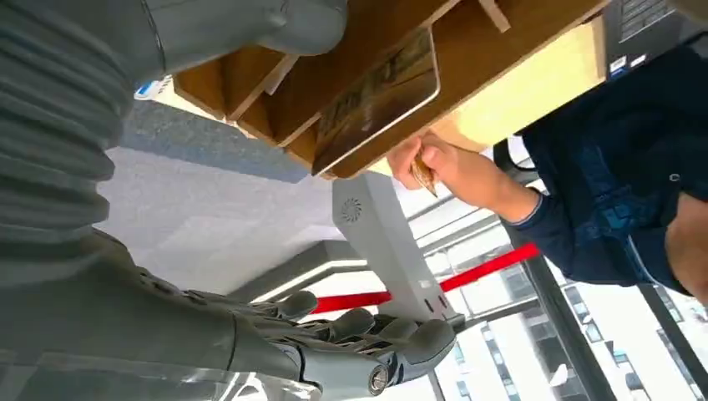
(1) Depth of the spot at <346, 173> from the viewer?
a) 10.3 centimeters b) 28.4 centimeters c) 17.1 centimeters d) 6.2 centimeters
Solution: c) 17.1 centimeters
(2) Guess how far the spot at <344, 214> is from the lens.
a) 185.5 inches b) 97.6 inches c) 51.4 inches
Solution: c) 51.4 inches
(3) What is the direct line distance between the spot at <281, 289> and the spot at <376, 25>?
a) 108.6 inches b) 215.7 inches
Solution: a) 108.6 inches
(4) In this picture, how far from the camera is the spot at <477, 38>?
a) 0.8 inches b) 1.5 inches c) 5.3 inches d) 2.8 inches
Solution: c) 5.3 inches
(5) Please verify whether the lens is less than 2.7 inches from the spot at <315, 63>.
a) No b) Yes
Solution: a) No
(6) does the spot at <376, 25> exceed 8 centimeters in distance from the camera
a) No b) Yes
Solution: b) Yes
